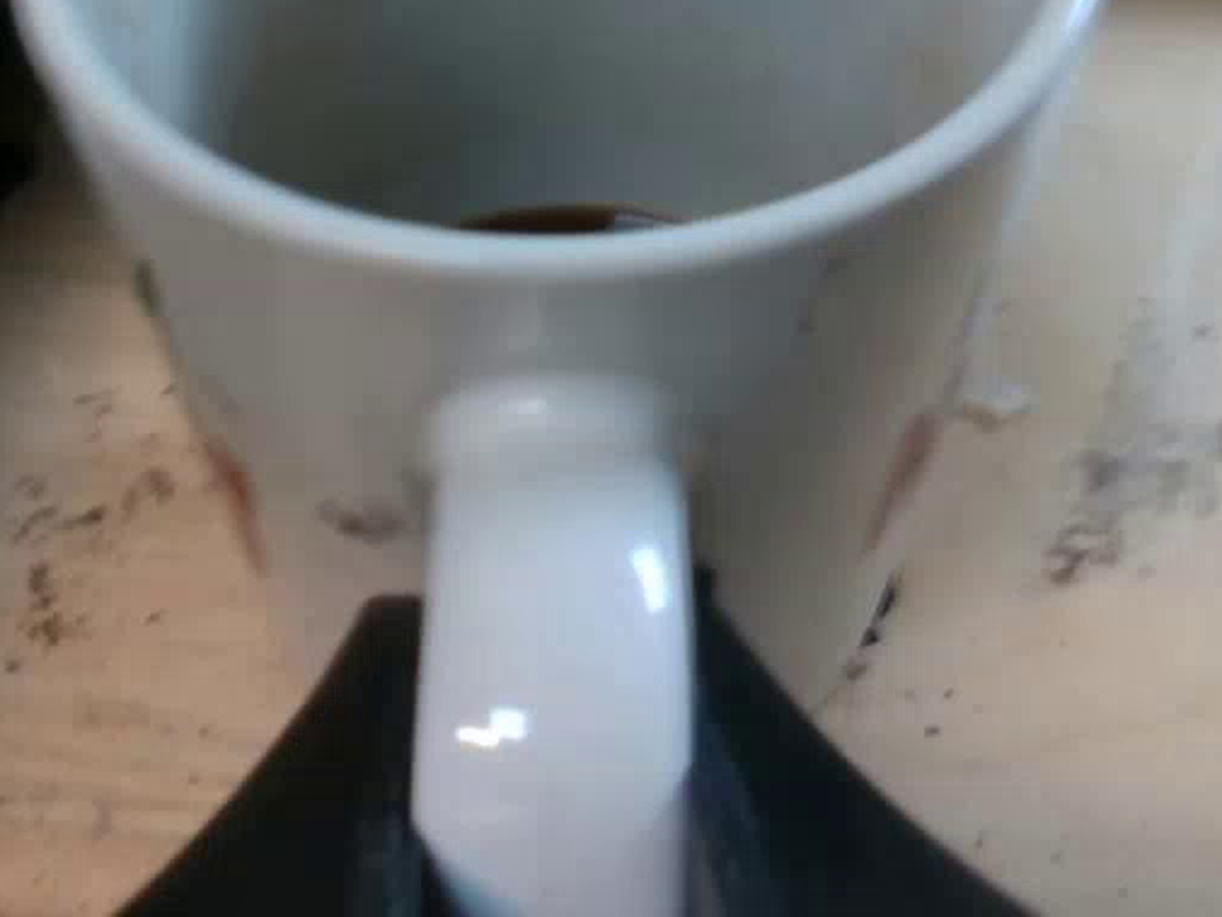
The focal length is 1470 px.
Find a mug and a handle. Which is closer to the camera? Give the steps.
Mug: at (349, 8), depth ≈ 16.0 cm
Handle: at (555, 668), depth ≈ 8.6 cm
Comparison: 8.6 < 16.0
Answer: handle
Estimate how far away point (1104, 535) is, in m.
0.186
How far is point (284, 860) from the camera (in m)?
0.072
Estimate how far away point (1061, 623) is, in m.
0.180
